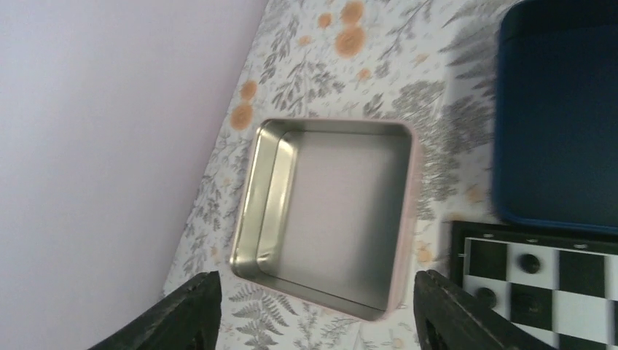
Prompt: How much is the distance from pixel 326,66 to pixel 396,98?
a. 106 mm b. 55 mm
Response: a

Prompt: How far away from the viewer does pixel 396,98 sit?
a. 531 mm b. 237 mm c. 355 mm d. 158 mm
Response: c

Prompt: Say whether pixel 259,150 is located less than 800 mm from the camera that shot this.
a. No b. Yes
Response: b

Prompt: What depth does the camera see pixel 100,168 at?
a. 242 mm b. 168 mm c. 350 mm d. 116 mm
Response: c

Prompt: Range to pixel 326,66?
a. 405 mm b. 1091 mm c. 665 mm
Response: a

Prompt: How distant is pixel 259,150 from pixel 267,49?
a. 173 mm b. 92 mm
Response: a

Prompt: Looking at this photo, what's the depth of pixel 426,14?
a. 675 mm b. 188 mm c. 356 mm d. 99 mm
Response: c

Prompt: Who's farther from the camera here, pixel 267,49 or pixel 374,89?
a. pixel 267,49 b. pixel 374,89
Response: a

